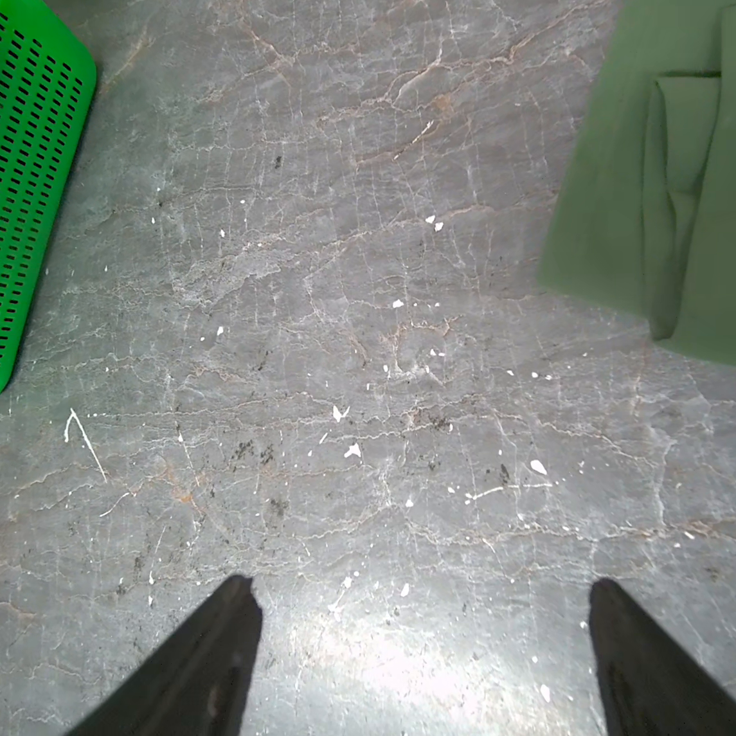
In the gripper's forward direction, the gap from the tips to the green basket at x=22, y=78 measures 30 centimetres.
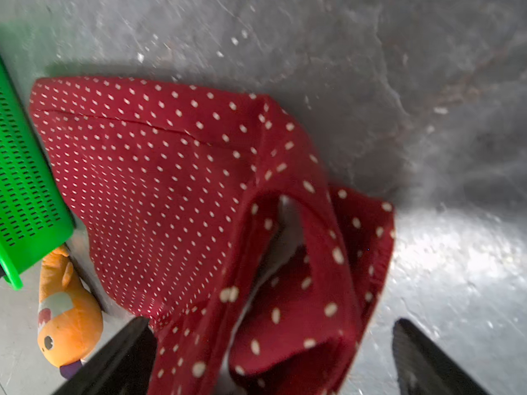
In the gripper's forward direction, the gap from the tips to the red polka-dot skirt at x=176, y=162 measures 12 centimetres.
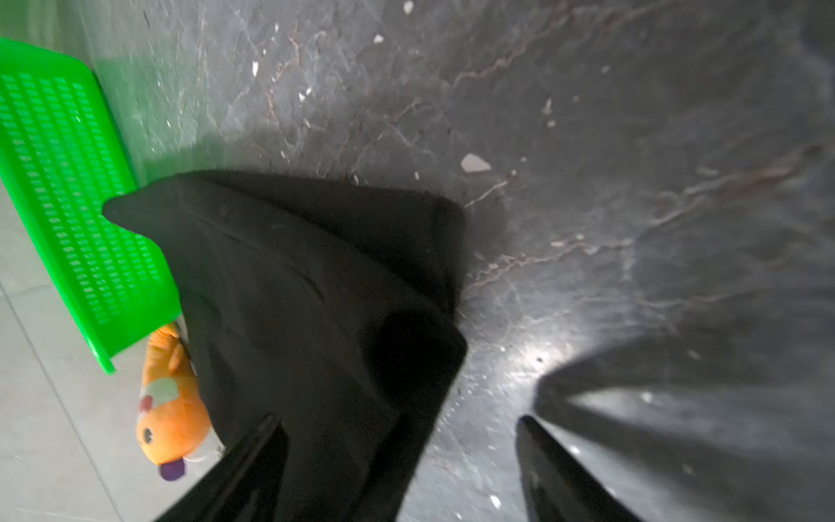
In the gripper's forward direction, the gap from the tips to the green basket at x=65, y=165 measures 25 centimetres.
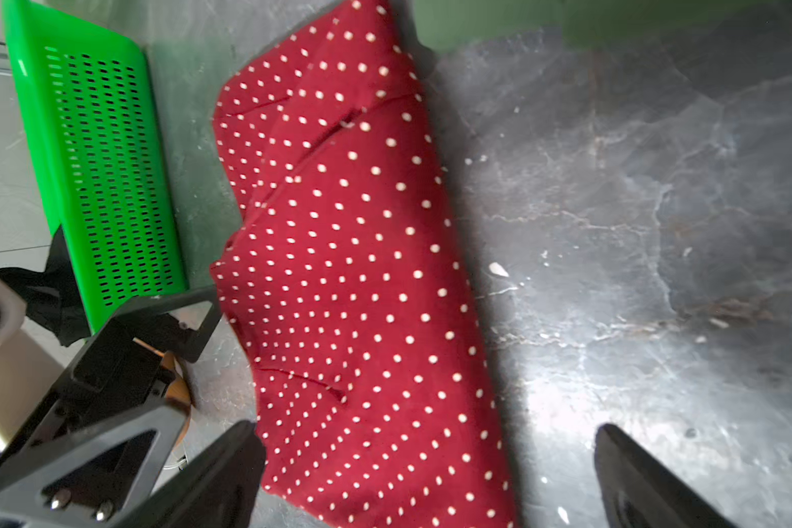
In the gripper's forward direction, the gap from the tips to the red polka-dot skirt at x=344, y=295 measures 9 centimetres.
